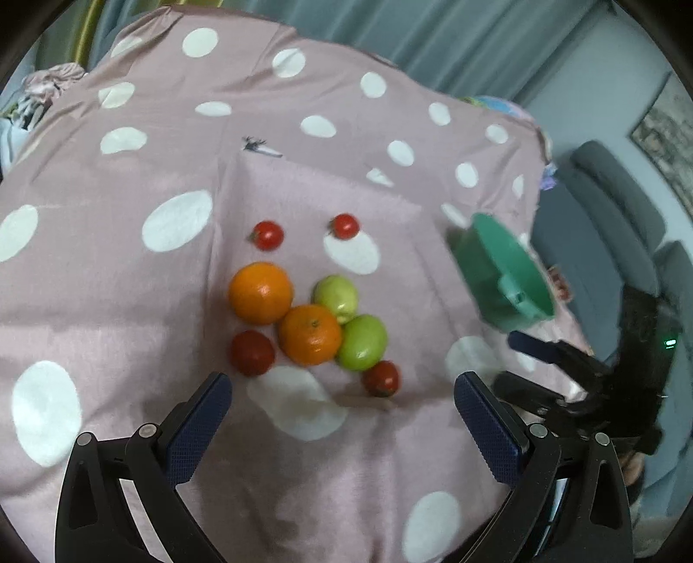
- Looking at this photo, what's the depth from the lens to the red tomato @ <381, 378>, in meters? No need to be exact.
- ~0.19 m
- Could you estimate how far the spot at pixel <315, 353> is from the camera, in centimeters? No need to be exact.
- ~17 cm
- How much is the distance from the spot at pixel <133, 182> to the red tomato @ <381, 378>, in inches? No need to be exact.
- ~12 in
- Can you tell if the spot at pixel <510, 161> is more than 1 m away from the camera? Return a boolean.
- False
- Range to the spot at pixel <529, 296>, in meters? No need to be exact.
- ~0.40 m
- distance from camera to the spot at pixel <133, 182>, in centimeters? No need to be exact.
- ~19 cm
